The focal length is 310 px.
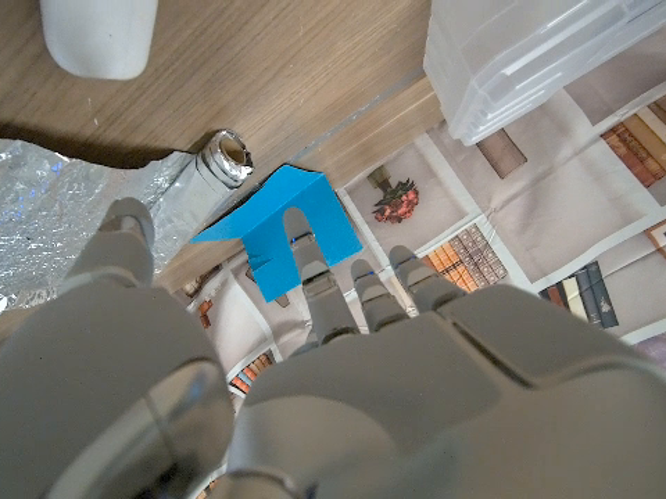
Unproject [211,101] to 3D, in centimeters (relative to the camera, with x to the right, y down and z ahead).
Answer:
(-9.7, -10.8, 23.7)

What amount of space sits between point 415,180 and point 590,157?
273mm

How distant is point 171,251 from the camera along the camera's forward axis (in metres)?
0.329

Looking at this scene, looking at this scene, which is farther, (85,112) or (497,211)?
(497,211)

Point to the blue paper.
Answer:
(279, 239)

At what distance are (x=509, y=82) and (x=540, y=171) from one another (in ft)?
1.373

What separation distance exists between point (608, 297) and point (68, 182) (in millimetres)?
757

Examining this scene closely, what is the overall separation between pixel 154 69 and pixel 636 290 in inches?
28.96

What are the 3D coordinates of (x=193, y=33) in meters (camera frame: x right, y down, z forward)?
(-0.084, -0.119, 0.179)

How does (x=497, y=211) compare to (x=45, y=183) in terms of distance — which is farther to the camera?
(x=497, y=211)

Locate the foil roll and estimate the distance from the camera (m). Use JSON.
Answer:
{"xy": [221, 157], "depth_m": 0.261}

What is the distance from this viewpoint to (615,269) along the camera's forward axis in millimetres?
578

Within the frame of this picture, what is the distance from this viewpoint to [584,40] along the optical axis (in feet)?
0.793

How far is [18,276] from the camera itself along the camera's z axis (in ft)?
0.887

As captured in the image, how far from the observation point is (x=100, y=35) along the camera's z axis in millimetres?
130

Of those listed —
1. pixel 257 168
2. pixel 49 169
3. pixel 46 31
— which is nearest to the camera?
pixel 46 31

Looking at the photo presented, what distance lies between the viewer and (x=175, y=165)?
26.6cm

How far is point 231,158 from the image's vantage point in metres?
0.268

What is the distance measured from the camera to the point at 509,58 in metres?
0.241
